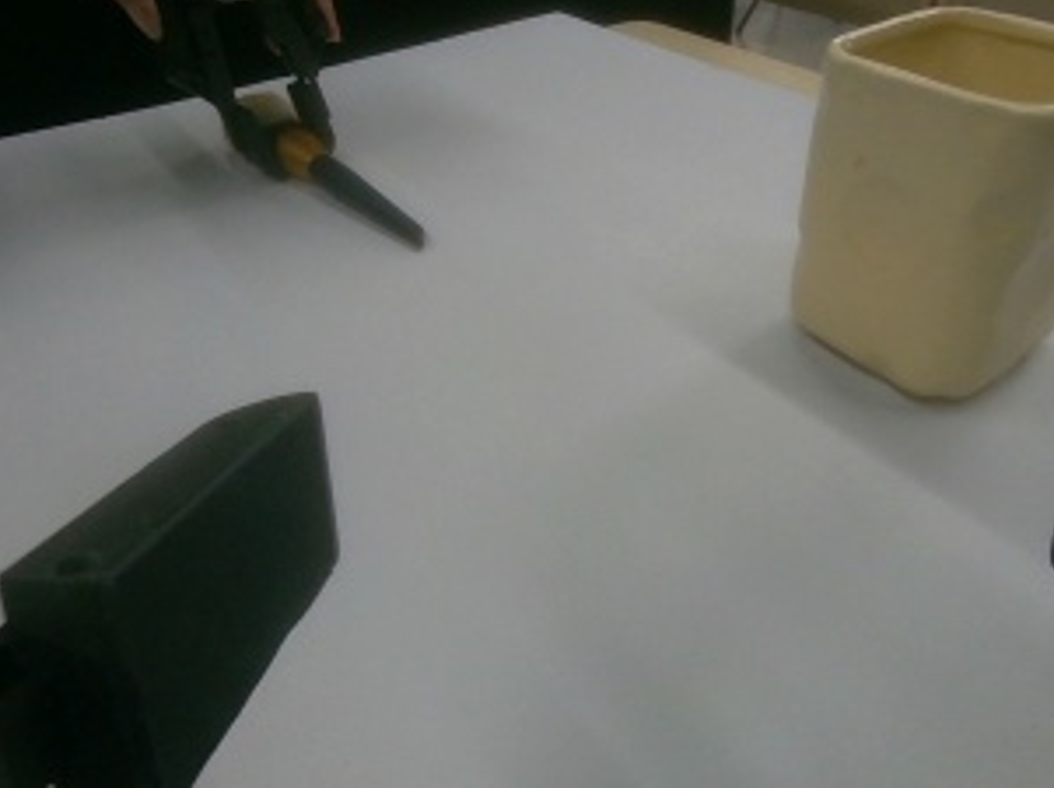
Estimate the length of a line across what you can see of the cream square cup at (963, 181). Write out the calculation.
Physical size ≈ 13.6 cm
Endpoints: (910, 394), (1005, 17)
Size in the image = √((1005 - 910)² + (394 - 17)²) = 389 px
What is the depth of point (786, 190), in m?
0.404
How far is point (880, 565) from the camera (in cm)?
22.0
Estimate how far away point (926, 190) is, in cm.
22.7
